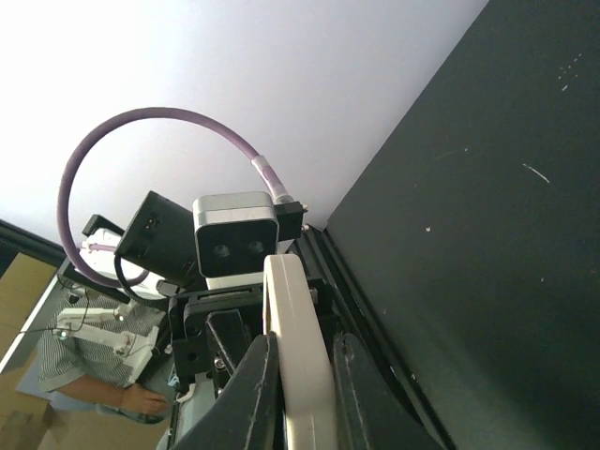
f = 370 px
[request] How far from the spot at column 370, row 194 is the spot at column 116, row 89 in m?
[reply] around 0.45 meters
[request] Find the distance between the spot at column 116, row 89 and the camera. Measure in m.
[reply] around 0.60 meters
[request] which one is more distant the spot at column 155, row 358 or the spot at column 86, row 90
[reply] the spot at column 155, row 358
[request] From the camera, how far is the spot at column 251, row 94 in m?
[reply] around 0.65 meters
